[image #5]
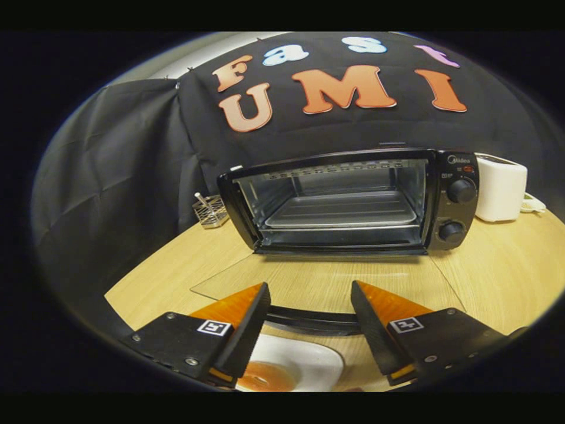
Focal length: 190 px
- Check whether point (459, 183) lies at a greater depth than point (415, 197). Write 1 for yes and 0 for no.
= 0
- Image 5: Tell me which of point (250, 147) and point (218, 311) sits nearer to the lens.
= point (218, 311)
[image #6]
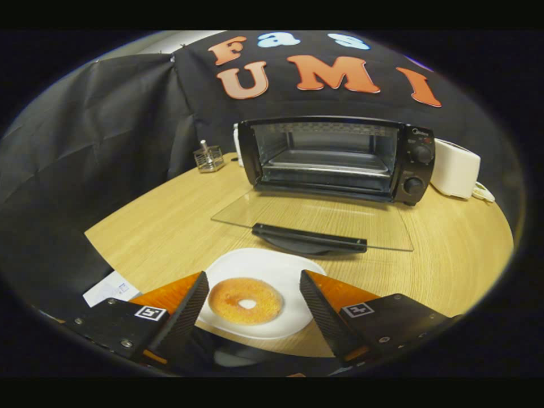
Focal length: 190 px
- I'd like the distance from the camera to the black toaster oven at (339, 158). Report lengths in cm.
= 42.1
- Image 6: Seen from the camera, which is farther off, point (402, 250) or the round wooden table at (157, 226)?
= round wooden table at (157, 226)
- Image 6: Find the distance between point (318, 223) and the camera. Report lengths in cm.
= 30.8
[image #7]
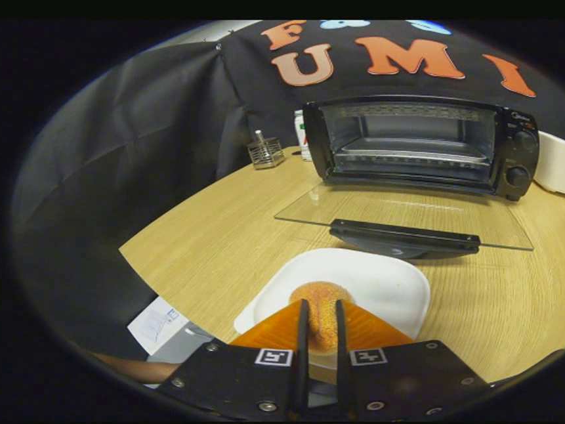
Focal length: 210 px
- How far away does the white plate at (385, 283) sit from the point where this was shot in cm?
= 17.8
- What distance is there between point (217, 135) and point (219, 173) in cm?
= 24.8
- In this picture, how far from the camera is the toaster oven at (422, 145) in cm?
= 35.4
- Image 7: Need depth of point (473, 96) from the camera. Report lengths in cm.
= 39.0
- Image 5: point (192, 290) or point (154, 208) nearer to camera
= point (192, 290)
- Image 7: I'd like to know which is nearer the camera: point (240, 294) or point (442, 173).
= point (240, 294)
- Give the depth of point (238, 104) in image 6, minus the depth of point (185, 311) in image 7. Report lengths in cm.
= 61.0
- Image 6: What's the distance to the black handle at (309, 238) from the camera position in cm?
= 22.1
